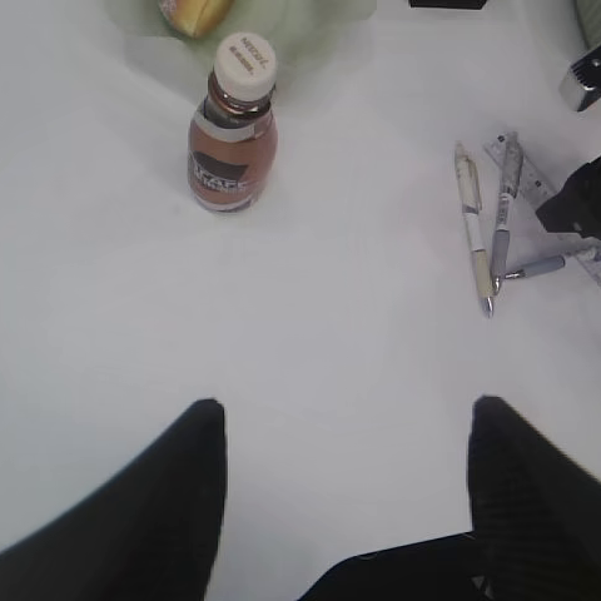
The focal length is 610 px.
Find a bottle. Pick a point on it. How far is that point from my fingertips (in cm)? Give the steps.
Where the fingertips would meet: at (350, 441), depth ≈ 12.0 cm
Bottle: at (232, 130), depth ≈ 35.8 cm
Ahead = object depth − fingertip depth = 35.8 − 12.0 = 23.8 cm
Right of the fingertips ≈ -6.4 cm
Down from the fingertips ≈ -11.8 cm
Straight-line distance = √(ahead² + right² + down²) = √(23.8² + (-6.4)² + (-11.8)²) = 27.3 cm
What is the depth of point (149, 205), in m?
0.455
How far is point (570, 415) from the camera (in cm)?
49.7
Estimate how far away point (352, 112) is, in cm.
51.3
